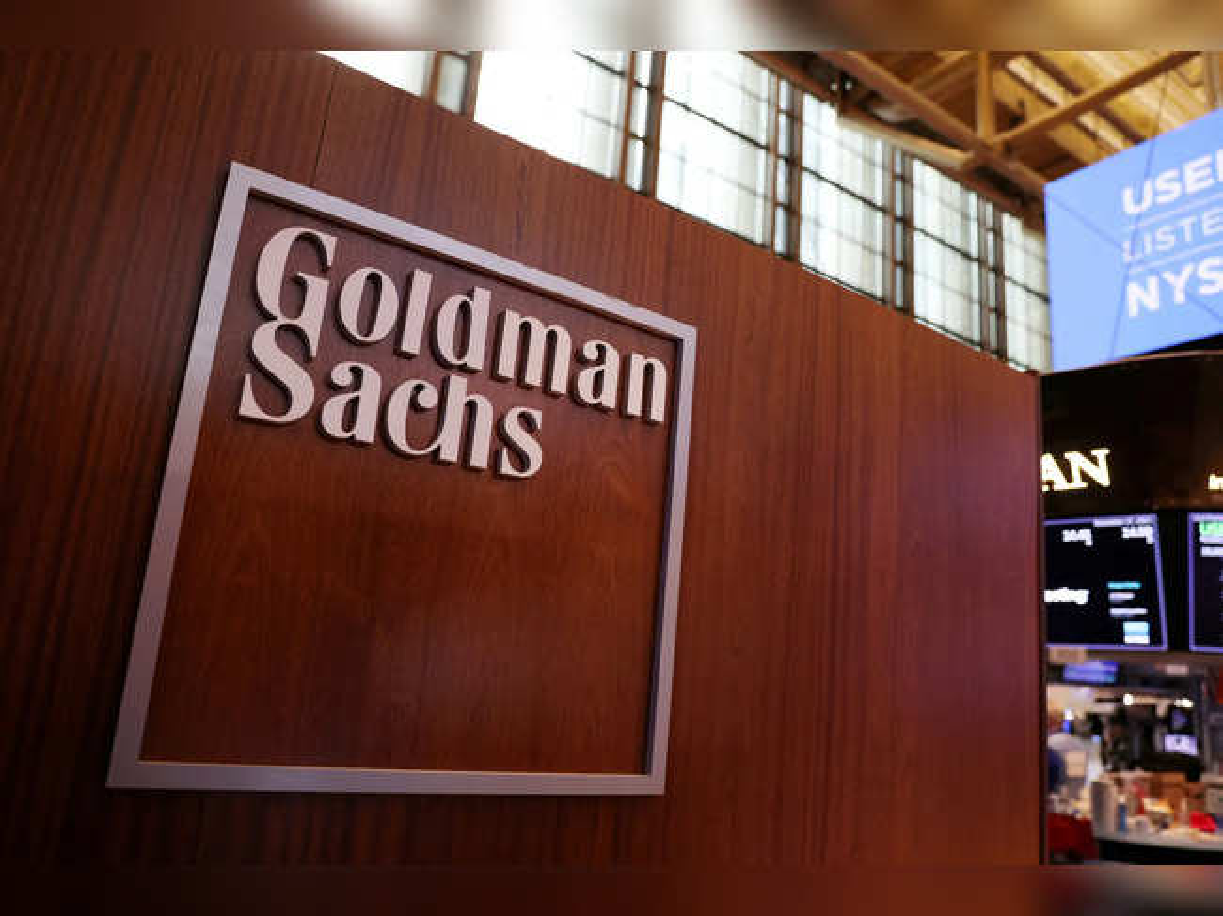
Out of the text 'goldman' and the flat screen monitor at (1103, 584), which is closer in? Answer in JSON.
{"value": "text 'goldman'"}

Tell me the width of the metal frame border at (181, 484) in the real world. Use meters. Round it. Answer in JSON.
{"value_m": 0.6}

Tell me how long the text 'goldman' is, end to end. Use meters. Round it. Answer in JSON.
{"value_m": 0.4}

